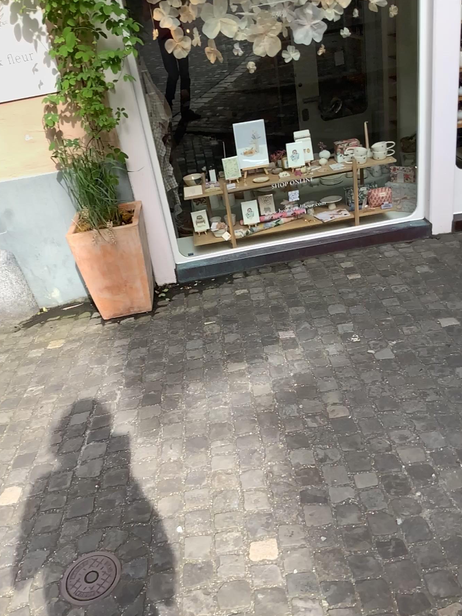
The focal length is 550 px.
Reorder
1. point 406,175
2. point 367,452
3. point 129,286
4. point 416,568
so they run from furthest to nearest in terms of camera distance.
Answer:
1. point 406,175
2. point 129,286
3. point 367,452
4. point 416,568

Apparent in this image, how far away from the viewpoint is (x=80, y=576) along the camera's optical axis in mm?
1761

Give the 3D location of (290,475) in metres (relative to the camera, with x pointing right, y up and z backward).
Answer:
(0.22, -0.62, -2.04)

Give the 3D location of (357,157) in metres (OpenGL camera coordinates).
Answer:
(0.90, 1.08, -3.91)

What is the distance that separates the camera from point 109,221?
3.26 metres

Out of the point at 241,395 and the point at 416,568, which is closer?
the point at 416,568

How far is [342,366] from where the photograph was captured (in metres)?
2.66

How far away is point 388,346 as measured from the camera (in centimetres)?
277

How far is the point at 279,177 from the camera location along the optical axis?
12.9ft

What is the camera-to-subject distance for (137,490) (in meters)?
2.07

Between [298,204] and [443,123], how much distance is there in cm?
121

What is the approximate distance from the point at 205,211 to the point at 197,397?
200 centimetres

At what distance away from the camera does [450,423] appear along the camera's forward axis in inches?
86.5

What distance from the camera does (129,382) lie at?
279 centimetres

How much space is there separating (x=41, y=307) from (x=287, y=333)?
5.90ft

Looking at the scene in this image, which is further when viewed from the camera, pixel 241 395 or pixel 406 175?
pixel 406 175

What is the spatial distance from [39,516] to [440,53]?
3.28 meters

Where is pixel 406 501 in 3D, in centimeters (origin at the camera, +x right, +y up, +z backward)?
(60, -66, -189)

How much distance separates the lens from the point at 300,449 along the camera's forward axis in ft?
7.11

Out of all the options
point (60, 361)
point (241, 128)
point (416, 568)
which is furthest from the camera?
point (241, 128)

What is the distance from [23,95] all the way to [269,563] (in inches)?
110

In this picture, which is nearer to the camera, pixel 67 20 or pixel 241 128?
pixel 67 20

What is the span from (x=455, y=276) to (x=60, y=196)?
8.22 feet
